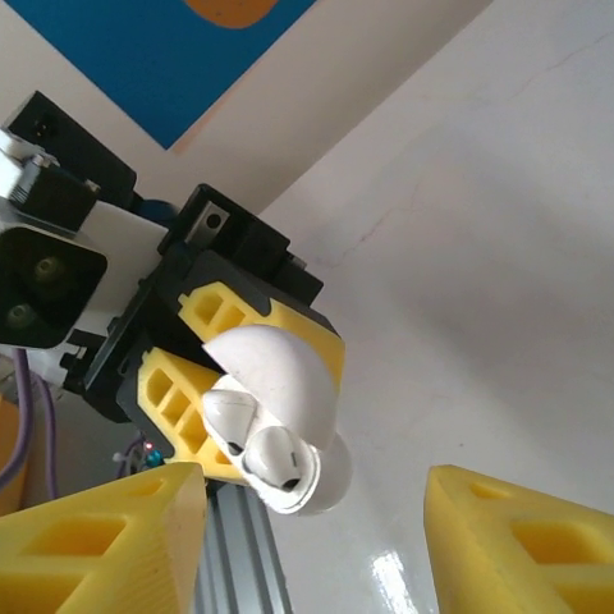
The case seen at column 308, row 476 lies ahead of the gripper tips, along the gripper axis, by 0.9 inches.
